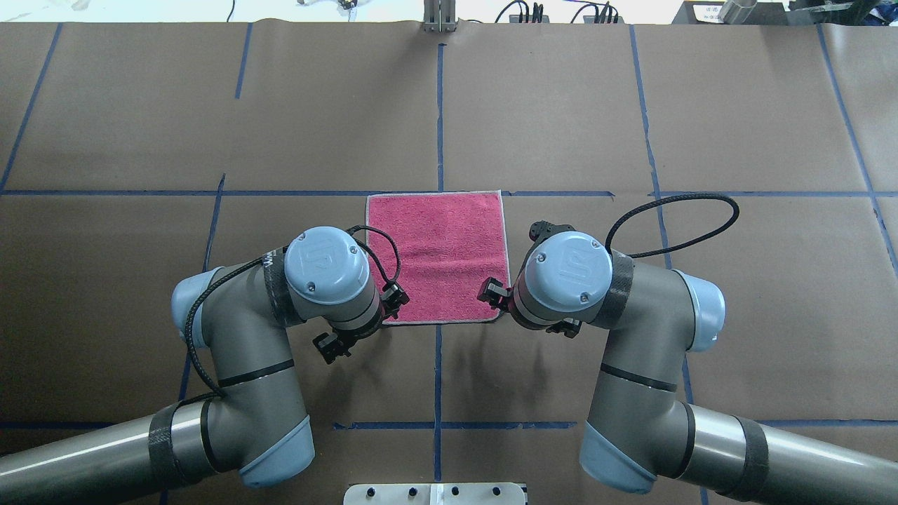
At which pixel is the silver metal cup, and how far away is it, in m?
(733, 12), 1.081 m
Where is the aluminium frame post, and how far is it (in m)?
(438, 15), 0.989 m
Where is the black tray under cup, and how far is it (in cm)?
(691, 12), 110.1 cm
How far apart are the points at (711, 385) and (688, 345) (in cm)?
37.5
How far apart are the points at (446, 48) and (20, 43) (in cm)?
88.1
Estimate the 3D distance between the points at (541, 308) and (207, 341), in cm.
34.2
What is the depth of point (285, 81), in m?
0.979
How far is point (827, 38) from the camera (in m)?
1.031
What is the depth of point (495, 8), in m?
1.193
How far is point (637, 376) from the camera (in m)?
0.468
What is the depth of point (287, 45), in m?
1.019
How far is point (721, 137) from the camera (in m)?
0.941
